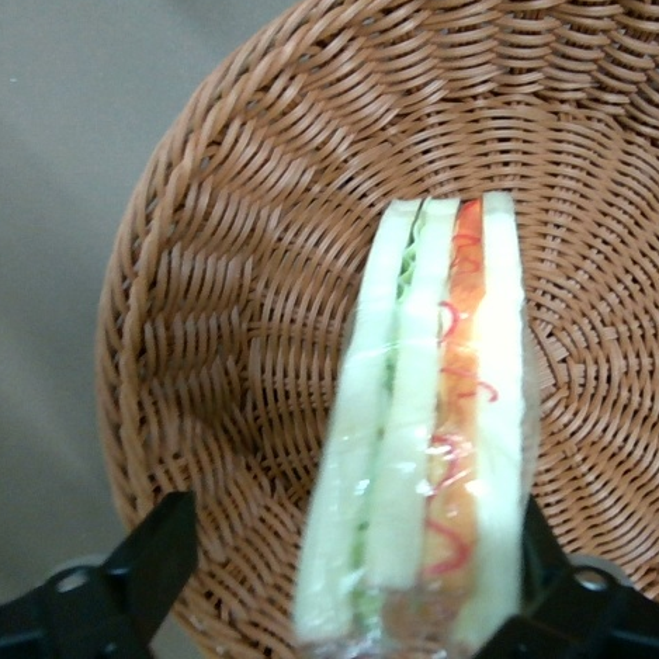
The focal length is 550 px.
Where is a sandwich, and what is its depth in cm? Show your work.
Location: (429, 406)
Edges: (330, 419), (525, 434)
Size in pixels = √((525 − 330)² + (434 − 419)²) = 196 px
Real size ≈ 5.4 cm
Distance from the camera = focal length × real size / size in pixels = 550 × 5.4 / 196 = 15.2 cm
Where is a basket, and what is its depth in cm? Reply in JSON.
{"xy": [224, 266], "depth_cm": 20.5}
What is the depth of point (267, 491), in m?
0.218
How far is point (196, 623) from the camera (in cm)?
18.2
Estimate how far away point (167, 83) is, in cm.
22.1
